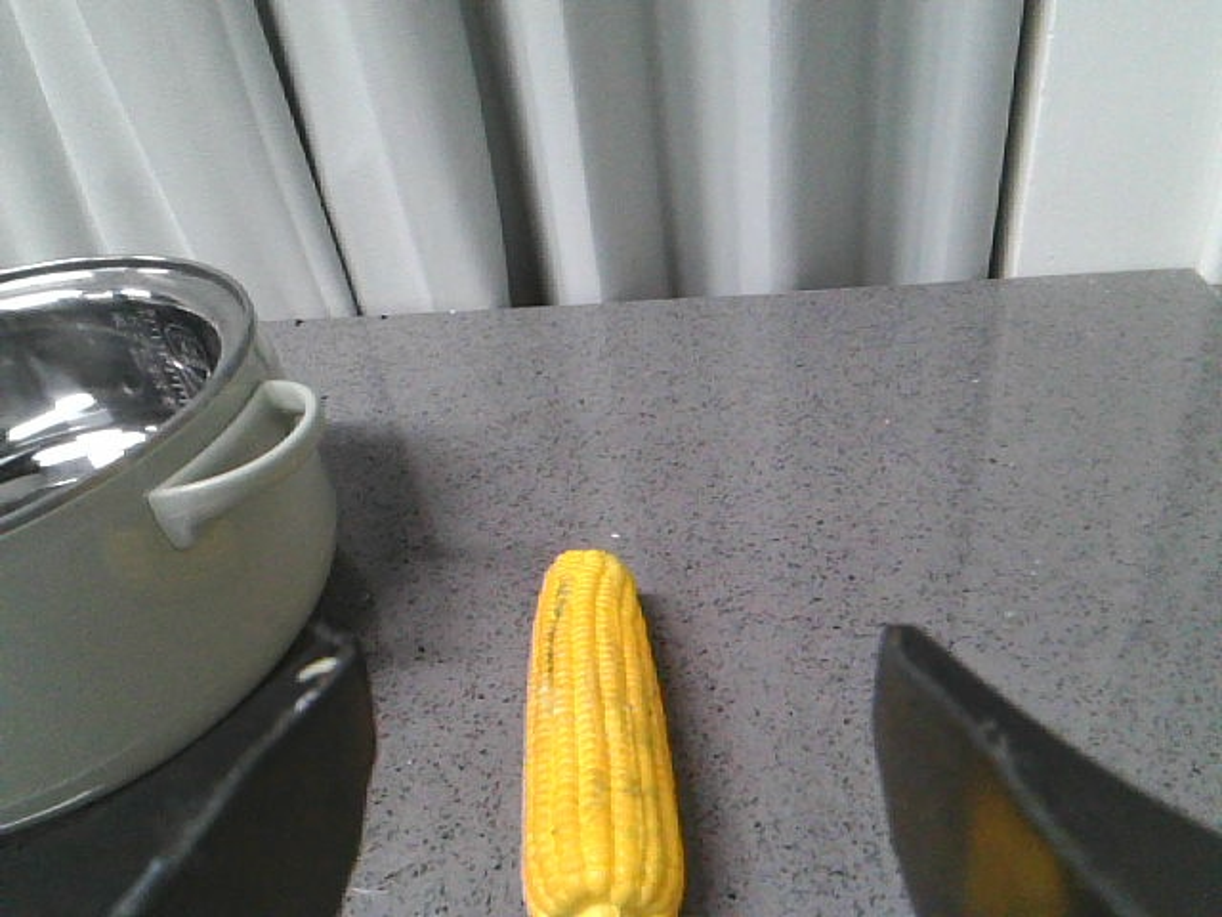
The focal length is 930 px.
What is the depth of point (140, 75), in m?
0.589
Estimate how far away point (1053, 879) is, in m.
0.072
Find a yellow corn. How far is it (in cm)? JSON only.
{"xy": [600, 812], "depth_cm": 27.6}
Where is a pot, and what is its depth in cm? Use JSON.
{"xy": [167, 501], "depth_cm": 30.9}
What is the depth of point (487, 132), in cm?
64.0
